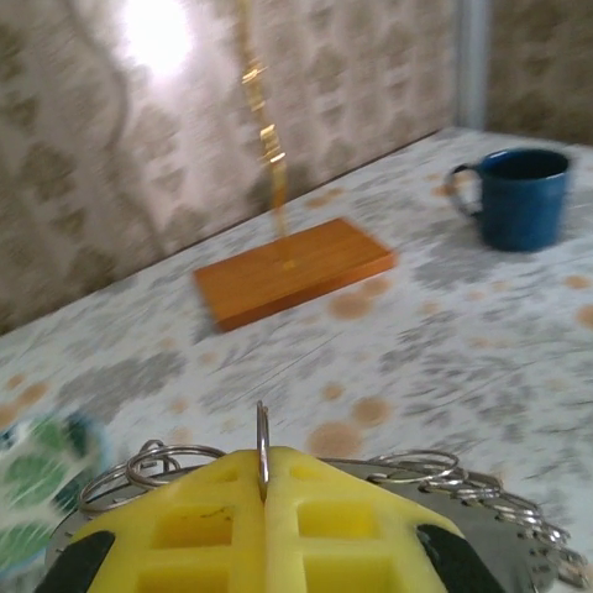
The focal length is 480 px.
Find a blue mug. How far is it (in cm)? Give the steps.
Pixel: (518, 199)
Endpoints: (449, 196), (565, 202)
Apparent size = sqrt((565 - 449)**2 + (202 - 196)**2) = 116 px
True size ~ 12.1 cm
Distance from the camera = focal length * true size / apparent size = 480 * 12.1 / 116 = 50.1 cm
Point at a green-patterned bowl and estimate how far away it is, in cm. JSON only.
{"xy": [6, 507], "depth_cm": 35.3}
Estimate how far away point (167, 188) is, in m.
0.649
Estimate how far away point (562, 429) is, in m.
0.331
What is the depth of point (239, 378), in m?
0.441
